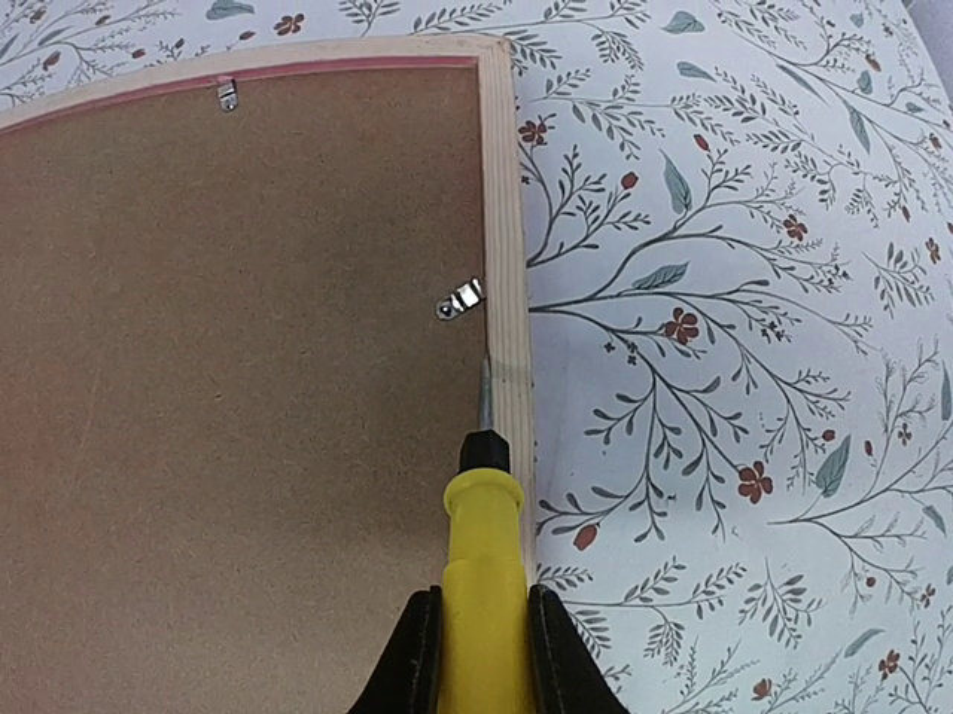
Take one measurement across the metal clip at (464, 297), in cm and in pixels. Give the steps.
Physical size ≈ 1.9 cm
Endpoints: (437, 316), (481, 286)
Apparent size = √((481 − 437)² + (316 − 286)²) = 53 px
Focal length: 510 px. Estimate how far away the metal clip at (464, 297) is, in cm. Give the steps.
Depth = focal length × physical size ÷ apparent size = 510 × 1.9 ÷ 53 = 18.3 cm
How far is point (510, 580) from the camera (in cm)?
8.8
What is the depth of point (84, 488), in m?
0.16
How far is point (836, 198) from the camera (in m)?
0.22
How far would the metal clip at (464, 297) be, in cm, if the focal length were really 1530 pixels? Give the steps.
Depth = focal length × physical size ÷ apparent size = 1530 × 1.9 ÷ 53 = 54.8 cm
